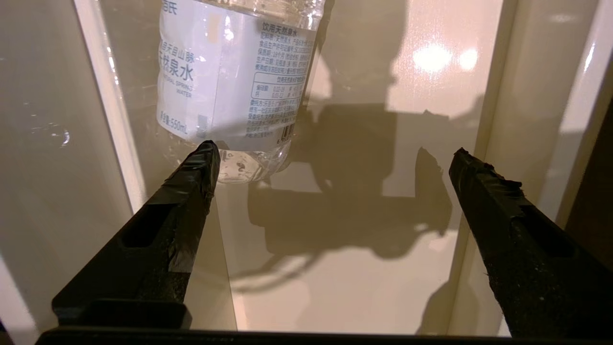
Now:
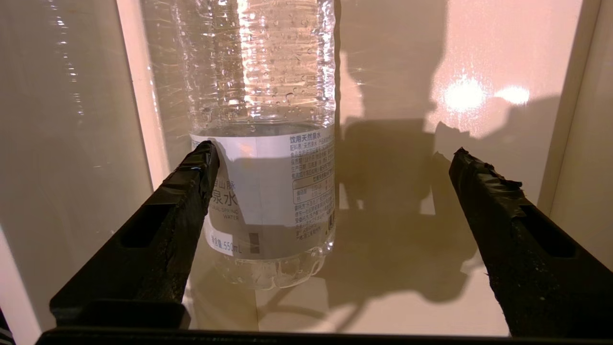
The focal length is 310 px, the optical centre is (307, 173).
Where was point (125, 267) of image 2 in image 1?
on the gripper
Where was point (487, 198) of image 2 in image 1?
on the gripper
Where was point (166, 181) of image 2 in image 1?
on the gripper
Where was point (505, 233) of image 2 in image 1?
on the gripper
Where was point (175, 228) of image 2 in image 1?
on the gripper
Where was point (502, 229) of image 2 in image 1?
on the gripper
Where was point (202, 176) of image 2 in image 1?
on the gripper
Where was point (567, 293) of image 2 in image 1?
on the gripper
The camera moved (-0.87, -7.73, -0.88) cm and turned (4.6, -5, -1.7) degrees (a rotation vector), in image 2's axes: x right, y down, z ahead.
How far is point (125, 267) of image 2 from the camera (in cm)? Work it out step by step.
In image 1: it moves with the camera, so can't triangulate
Depth ≈ 6.8 cm
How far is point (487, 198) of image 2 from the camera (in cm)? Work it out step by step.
In image 1: it moves with the camera, so can't triangulate
Depth ≈ 10.0 cm
